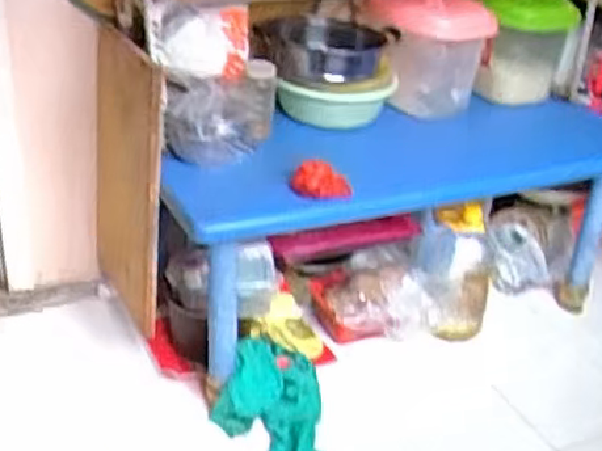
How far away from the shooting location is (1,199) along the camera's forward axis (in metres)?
2.03

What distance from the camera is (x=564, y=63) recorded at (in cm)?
203.6

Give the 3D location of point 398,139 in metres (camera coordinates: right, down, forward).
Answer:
(0.229, -0.202, 1.944)

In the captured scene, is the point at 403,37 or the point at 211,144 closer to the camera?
the point at 211,144

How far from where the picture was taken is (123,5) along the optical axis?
1674 millimetres

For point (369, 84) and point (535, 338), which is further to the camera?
point (535, 338)

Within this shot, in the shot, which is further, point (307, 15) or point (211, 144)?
point (307, 15)

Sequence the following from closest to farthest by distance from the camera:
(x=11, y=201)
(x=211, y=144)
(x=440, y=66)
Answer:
(x=211, y=144) < (x=440, y=66) < (x=11, y=201)

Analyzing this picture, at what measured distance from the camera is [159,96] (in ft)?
5.16

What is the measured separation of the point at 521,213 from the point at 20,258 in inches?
51.65

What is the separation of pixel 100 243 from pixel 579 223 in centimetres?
121.8

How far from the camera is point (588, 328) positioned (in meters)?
2.13

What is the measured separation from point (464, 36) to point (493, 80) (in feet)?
0.86

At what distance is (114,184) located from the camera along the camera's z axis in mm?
1985

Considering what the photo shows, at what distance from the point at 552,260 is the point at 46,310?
131.1 centimetres

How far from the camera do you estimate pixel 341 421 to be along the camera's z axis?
174.2 cm

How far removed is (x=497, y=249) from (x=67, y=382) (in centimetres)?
113.7

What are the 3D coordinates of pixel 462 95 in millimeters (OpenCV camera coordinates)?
(387, -313, 1978)

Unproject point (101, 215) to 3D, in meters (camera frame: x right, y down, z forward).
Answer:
(-0.489, -0.024, 2.044)

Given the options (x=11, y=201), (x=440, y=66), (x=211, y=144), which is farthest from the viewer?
(x=11, y=201)

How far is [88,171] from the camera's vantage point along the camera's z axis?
6.635 ft

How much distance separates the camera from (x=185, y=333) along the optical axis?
190.5 cm

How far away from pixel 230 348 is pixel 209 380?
12.1 centimetres
